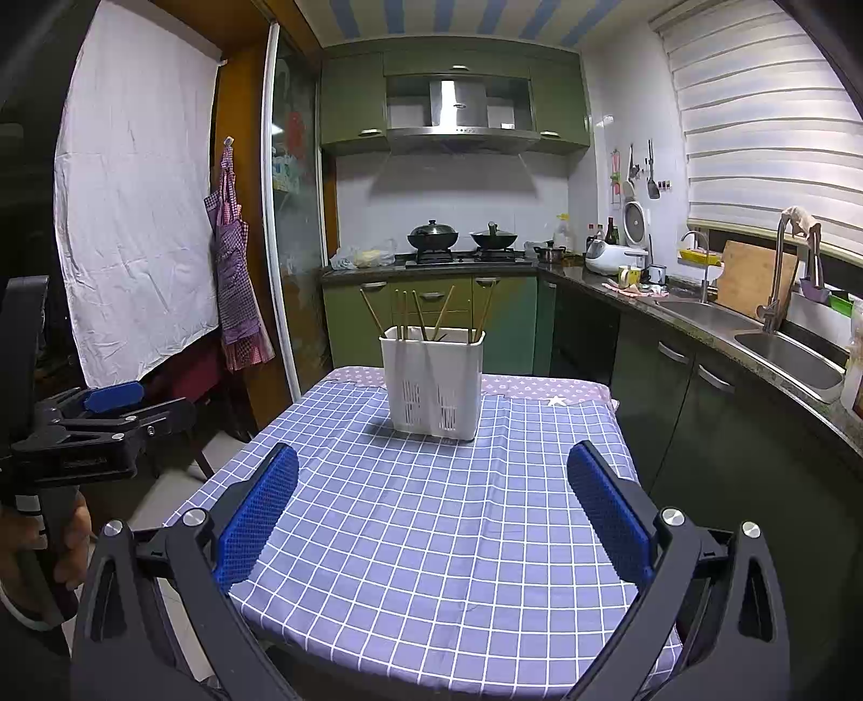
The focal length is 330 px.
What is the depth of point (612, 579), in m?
0.238
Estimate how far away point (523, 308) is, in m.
1.925
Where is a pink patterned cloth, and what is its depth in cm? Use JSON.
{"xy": [559, 390], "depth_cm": 61.8}
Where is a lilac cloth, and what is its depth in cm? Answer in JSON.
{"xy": [436, 563], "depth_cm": 29.3}
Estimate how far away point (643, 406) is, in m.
0.910
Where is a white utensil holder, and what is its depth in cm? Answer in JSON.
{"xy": [432, 378], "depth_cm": 46.3}
